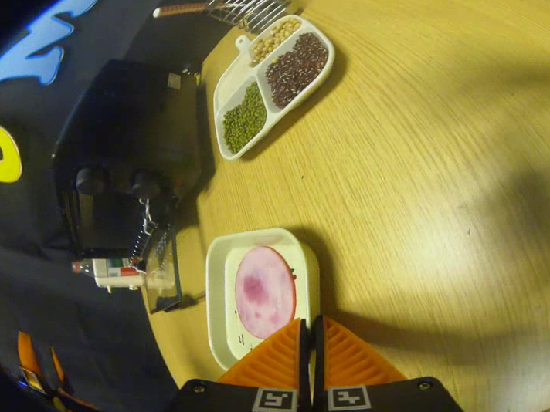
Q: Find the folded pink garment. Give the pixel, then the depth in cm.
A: Folded pink garment not visible
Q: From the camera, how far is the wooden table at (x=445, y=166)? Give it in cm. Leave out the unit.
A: 10.2
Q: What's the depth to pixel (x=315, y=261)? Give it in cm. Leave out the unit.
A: 14.4
